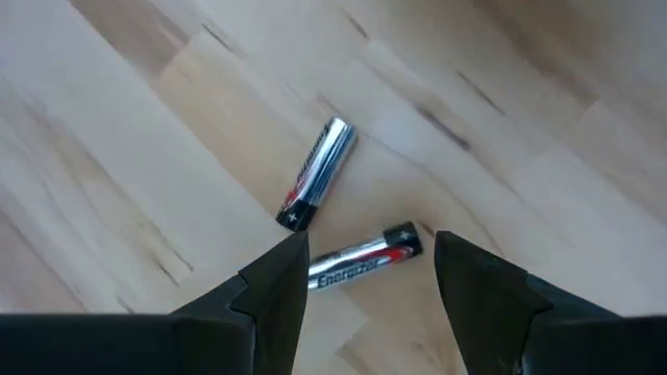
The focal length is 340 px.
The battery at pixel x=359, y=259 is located 3 cm from the end effector's fingertips.
